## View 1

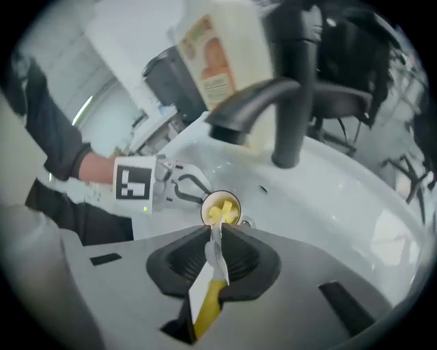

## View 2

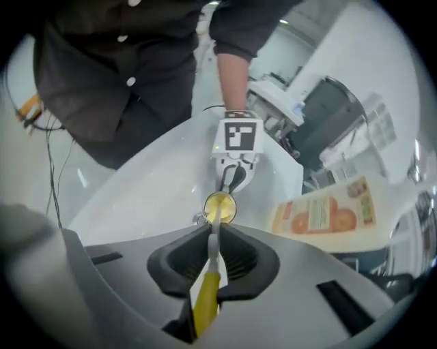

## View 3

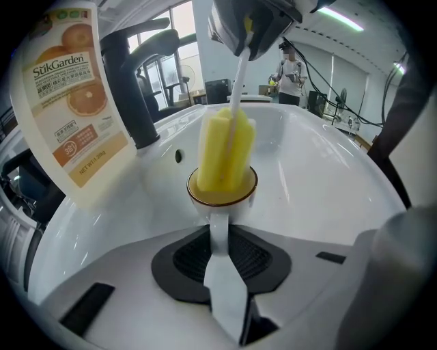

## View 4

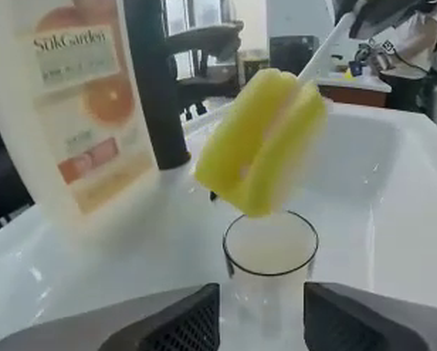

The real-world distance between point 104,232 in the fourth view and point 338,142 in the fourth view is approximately 0.395 metres.
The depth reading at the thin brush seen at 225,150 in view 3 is 0.095 metres.
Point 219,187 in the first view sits 0.305 metres from the camera.
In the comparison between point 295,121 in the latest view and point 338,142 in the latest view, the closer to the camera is point 295,121 in the latest view.
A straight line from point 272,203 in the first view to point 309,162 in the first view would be 0.095 metres long.
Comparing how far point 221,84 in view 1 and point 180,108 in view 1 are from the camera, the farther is point 180,108 in view 1.
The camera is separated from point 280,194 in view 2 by 0.269 metres.
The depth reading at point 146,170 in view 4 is 0.183 metres.
